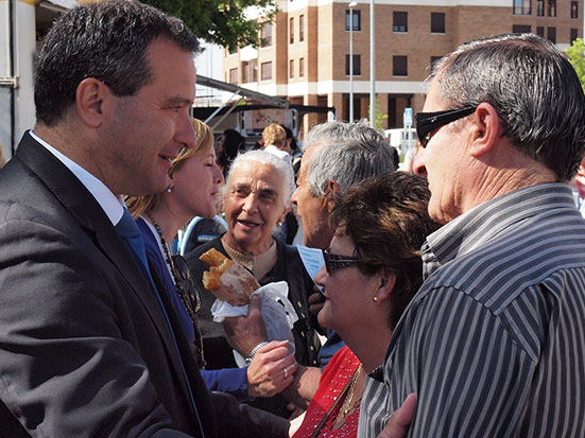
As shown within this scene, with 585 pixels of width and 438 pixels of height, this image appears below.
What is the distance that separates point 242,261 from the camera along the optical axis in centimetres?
406

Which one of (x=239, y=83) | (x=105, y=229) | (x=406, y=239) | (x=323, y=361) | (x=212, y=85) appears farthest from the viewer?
(x=239, y=83)

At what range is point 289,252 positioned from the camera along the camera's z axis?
13.7ft

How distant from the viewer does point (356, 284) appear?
2450 mm

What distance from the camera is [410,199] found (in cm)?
242

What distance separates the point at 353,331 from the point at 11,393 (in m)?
1.21

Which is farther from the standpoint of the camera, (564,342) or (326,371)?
(326,371)

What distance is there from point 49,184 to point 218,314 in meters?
1.63

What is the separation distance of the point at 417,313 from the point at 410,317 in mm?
30

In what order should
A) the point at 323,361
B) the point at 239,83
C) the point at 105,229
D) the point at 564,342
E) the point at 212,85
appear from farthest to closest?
the point at 239,83 → the point at 212,85 → the point at 323,361 → the point at 105,229 → the point at 564,342

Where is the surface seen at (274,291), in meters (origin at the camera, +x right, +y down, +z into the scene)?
(-0.08, 0.32, 3.32)

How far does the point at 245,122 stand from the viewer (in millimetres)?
22888

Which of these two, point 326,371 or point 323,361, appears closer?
point 326,371

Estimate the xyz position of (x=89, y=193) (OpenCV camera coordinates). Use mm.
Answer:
(-482, -61, 1800)

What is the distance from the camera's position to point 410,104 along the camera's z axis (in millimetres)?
57693

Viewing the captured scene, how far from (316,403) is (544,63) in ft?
4.69

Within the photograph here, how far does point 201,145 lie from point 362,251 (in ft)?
5.32

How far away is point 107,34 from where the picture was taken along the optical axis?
184 cm

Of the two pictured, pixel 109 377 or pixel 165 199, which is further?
pixel 165 199

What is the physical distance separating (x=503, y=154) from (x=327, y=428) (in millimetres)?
1178

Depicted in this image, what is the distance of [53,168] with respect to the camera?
69.7 inches

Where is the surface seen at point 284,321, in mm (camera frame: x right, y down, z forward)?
(-37, 447, 3294)

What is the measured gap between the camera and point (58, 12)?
6.43 metres
